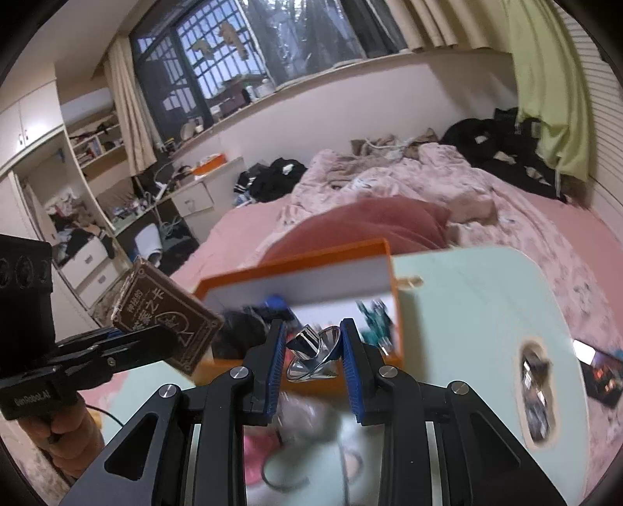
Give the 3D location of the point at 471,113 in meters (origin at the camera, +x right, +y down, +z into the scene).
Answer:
(0.796, -0.756, 0.815)

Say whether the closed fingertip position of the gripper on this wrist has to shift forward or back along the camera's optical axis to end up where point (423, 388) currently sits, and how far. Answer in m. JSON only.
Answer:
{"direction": "back", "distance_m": 0.061}

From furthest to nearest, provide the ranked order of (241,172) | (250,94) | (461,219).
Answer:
(241,172), (250,94), (461,219)

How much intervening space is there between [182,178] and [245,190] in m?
0.665

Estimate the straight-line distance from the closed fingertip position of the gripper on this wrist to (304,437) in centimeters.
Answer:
11.4

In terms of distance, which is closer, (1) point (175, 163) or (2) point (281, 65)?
(2) point (281, 65)

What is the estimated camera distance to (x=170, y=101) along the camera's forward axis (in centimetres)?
143.7

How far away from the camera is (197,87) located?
1317mm

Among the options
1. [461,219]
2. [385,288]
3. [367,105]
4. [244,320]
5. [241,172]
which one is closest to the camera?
[244,320]

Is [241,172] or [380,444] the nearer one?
[380,444]

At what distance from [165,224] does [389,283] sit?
190.2 centimetres

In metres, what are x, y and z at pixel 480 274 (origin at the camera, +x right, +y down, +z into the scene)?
(0.190, 0.010, 0.223)

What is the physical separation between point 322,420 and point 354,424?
31 millimetres

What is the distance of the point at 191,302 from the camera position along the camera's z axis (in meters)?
0.120

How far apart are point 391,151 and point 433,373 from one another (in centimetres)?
106.6

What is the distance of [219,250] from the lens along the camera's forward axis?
1002 millimetres

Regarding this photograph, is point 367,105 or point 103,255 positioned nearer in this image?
point 367,105

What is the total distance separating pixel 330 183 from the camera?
1.050 m

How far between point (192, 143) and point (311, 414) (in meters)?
1.958

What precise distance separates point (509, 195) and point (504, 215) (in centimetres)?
9.5

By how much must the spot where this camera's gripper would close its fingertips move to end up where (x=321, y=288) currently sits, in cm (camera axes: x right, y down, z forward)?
(1.1, -1.0, 15.0)

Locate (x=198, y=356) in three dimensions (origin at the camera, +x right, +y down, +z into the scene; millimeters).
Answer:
(-63, 50, 117)

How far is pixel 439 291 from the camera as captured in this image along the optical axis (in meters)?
0.232

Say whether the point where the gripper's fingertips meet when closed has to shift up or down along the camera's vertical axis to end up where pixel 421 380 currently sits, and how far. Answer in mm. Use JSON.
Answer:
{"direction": "down", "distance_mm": 60}

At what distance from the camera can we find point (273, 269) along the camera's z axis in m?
0.276

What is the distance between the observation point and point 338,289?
0.901 feet

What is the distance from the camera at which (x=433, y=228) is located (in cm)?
36.0
